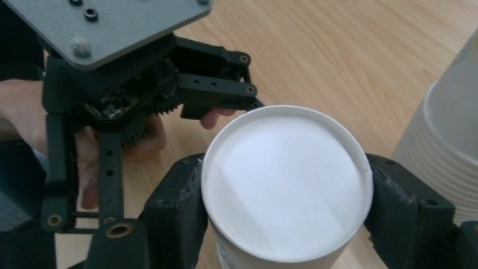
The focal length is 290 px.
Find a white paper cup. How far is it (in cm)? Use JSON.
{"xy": [286, 175], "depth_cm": 8.9}
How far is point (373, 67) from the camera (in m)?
0.316
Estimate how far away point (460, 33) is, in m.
0.332
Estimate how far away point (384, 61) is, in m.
0.318
